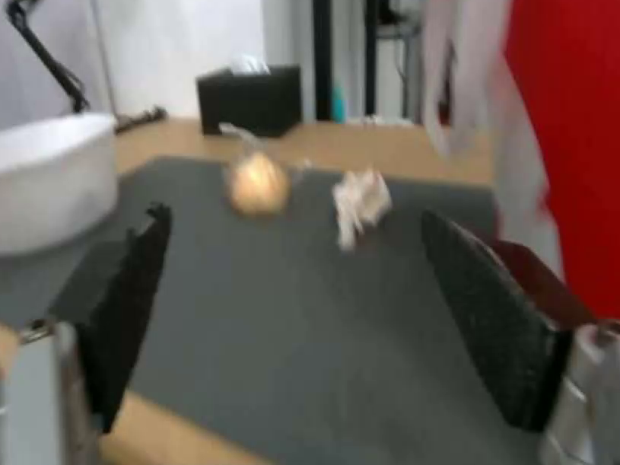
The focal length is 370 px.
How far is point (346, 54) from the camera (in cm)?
129.4
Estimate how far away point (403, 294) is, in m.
0.34
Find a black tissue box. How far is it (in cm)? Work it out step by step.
Location: (261, 103)
Edge pixels: (199, 105), (300, 100)
Apparent size = √((300 - 199)² + (105 - 100)²) = 101 px
Physical size ≈ 22.4 cm
Distance from the camera = focal length × physical size / apparent size = 370 × 22.4 / 101 = 82.1 cm
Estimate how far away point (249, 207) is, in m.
0.49
